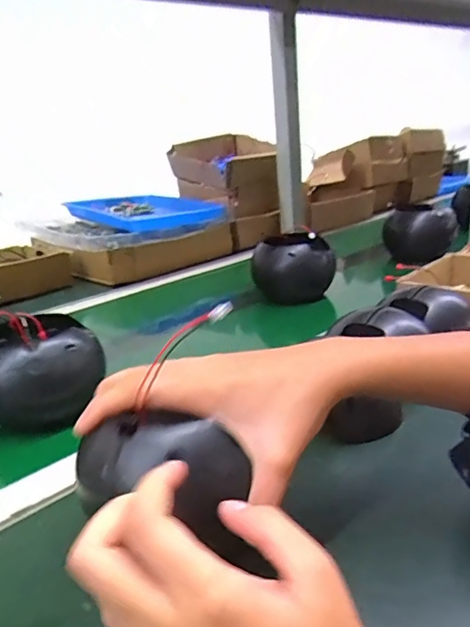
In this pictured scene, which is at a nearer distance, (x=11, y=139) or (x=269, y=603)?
(x=269, y=603)

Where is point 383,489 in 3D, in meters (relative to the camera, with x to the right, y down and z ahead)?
(0.113, 0.133, 0.357)

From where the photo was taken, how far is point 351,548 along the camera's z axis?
31.9 centimetres

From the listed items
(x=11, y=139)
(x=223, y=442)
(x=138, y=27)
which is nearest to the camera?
(x=223, y=442)

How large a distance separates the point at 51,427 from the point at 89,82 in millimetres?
1427

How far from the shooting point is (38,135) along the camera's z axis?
75.28 inches

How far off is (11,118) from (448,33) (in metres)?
1.471

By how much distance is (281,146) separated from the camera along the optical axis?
1.086 meters

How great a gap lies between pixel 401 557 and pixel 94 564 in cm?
22.5

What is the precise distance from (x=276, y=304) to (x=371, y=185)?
0.813 metres

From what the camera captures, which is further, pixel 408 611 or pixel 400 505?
pixel 400 505

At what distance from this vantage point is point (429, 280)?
675 mm

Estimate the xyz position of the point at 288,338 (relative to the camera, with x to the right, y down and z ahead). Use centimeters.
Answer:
(8.8, 4.4, 80.3)

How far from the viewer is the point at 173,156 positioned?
117.9 cm

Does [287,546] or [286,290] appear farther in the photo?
[286,290]

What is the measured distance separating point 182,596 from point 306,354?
0.539 ft

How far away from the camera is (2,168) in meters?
2.076

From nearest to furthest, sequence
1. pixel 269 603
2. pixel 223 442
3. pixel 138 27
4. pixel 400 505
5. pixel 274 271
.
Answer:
pixel 269 603
pixel 223 442
pixel 400 505
pixel 274 271
pixel 138 27

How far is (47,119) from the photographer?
6.049ft

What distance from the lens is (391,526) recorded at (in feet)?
1.092

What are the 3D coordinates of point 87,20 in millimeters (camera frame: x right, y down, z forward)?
(-391, -765, 1404)

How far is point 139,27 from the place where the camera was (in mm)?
1309

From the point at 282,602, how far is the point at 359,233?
4.207 feet
